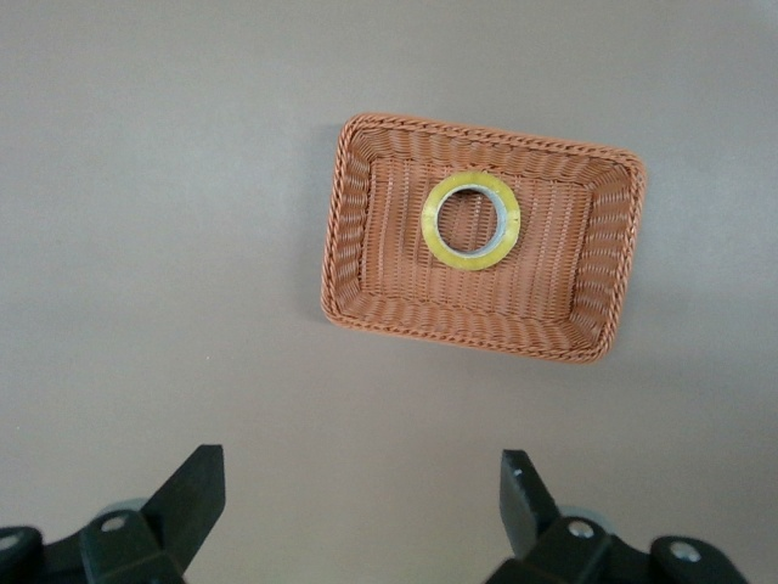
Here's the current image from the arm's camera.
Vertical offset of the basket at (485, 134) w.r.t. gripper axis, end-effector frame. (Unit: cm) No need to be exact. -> up by 21cm
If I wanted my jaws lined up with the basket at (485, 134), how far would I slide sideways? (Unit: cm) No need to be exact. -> right by 11cm
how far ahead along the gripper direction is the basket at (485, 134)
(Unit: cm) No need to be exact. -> 37cm
